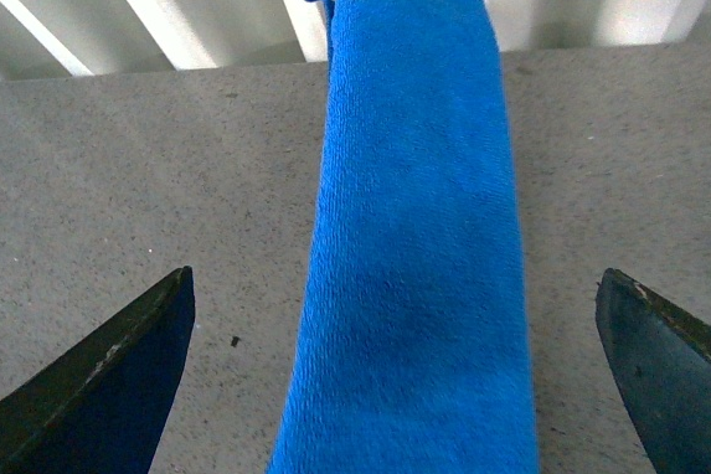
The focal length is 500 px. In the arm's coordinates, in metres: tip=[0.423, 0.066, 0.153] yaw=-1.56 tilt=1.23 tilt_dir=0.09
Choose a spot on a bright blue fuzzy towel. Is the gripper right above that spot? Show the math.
Bright blue fuzzy towel: at (412, 382)
Going straight down, the gripper lands at: (430, 431)
Offset right in the image ≈ -0.005 m
Offset up in the image ≈ 0.017 m
Image right, in the arm's axes = (cos(yaw), sin(yaw)) = (cos(-1.56), sin(-1.56)) = (0.011, -1.000)
Image up, in the arm's axes = (-sin(yaw), cos(yaw)) = (1.000, 0.011)
Move = offset right × image right + offset up × image up = -0.005 × (0.011, -1.000) + 0.017 × (1.000, 0.011) = (0.017, 0.005) m
New position = tip + move = (0.423, 0.066) + (0.017, 0.005) = (0.440, 0.071) m
Distance to move = √(0.017² + 0.005²) = 0.018 m
Lined up (within 0.02 m)? 0.018 < 0.02, so yes
